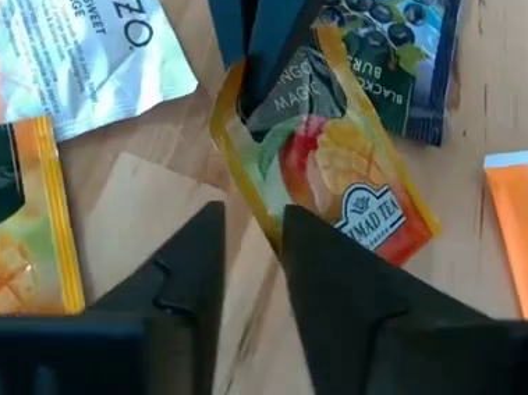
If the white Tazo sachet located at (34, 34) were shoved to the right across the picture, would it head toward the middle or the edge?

The middle.

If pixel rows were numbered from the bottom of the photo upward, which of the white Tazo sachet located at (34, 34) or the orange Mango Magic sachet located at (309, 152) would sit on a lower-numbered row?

The orange Mango Magic sachet.

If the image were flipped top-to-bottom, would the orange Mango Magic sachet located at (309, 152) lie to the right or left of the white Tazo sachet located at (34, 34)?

Right.

